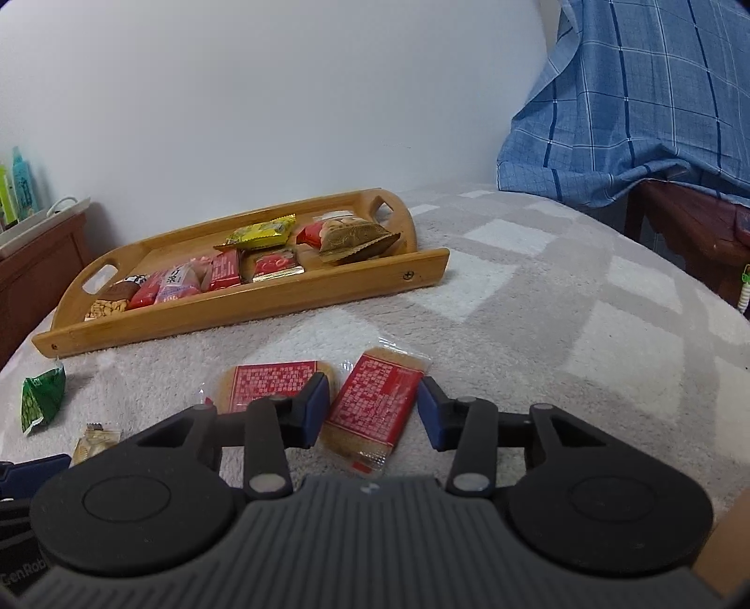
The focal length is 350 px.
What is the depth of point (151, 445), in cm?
6.7
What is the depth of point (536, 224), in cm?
36.9
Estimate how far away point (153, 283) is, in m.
0.265
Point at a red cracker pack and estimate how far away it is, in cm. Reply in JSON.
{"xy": [373, 405], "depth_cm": 14.2}
